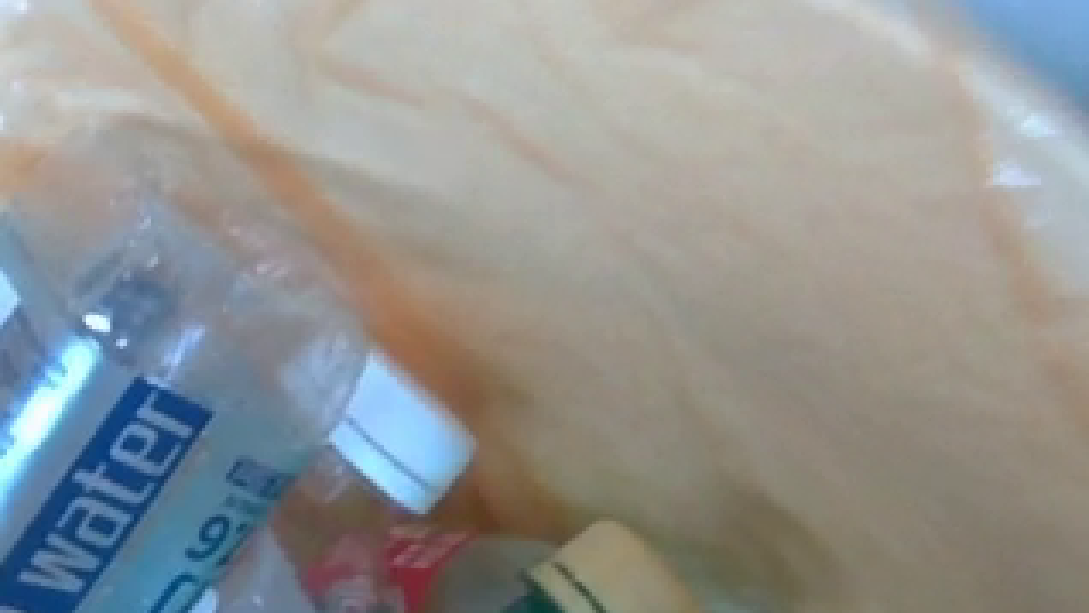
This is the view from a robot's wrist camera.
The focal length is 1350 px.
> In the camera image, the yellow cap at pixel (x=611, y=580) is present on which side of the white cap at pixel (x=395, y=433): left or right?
right
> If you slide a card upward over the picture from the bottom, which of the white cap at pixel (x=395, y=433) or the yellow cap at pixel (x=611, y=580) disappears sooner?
the yellow cap
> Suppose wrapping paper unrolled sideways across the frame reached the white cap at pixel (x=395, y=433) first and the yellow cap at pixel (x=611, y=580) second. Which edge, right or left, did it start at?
left
